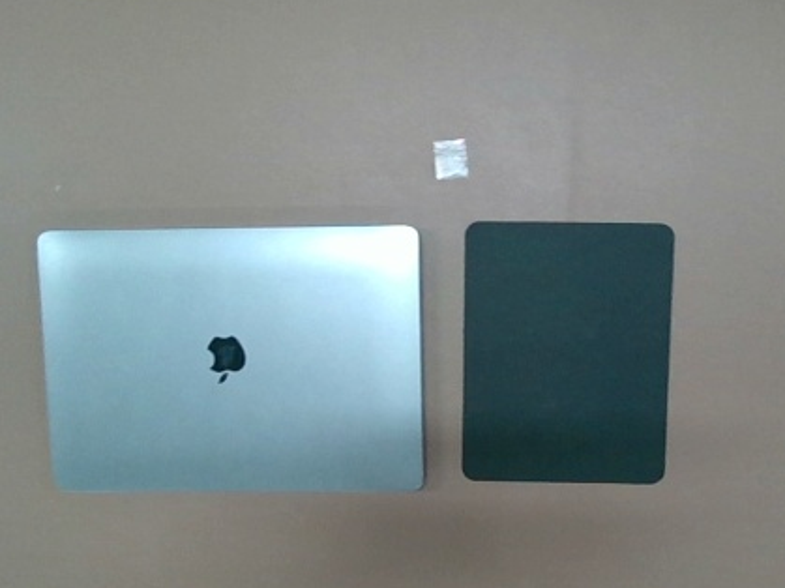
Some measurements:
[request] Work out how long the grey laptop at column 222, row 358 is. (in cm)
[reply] Around 30.5 cm, longest side.
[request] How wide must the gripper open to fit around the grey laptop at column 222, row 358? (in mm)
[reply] I'd put it at 210 mm.
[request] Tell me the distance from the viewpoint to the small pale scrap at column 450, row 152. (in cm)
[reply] 56.5 cm from the camera.
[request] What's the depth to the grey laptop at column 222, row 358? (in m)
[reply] 0.578 m from the camera.
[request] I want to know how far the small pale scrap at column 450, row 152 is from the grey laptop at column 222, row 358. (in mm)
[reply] 243 mm or so.
